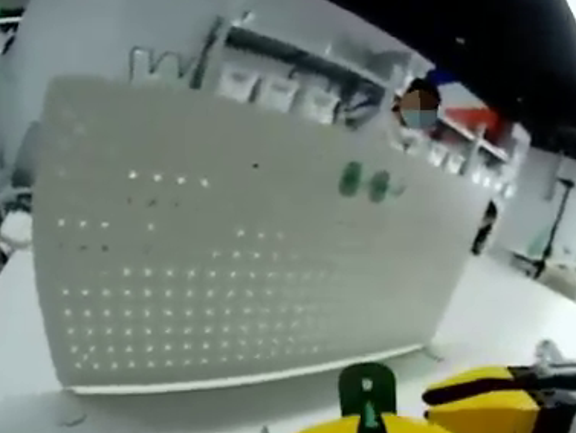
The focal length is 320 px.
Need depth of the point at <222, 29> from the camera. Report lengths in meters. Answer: 1.887 meters
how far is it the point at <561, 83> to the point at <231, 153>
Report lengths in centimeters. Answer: 429.3 centimeters
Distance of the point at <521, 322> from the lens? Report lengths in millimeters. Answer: 865 millimeters
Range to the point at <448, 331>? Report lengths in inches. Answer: 28.5 inches
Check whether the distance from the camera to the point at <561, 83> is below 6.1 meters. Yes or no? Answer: yes
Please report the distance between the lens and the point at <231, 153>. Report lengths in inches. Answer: 13.4 inches
